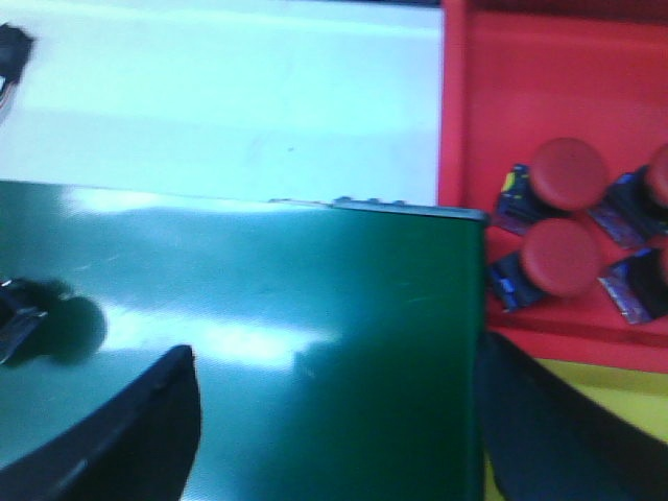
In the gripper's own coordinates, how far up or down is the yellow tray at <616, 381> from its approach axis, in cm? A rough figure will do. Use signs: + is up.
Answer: -11
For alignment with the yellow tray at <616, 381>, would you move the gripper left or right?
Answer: right
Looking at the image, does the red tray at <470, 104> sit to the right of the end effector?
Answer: yep
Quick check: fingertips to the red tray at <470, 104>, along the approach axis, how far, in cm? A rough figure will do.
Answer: 26
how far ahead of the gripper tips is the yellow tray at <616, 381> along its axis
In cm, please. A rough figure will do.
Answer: 15
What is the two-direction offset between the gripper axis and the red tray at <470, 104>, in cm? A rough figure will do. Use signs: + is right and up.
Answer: 9, 3
